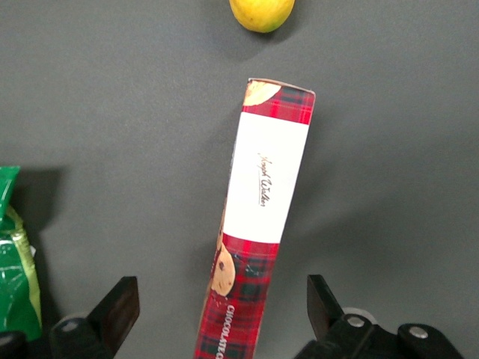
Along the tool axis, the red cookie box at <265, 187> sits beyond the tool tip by 1.5 cm.
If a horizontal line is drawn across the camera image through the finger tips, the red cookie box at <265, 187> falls above it.
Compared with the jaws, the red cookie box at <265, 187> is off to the right.
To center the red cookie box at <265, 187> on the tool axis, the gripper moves 2.6 cm right and 4.8 cm up.
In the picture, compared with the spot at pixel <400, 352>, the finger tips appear higher.
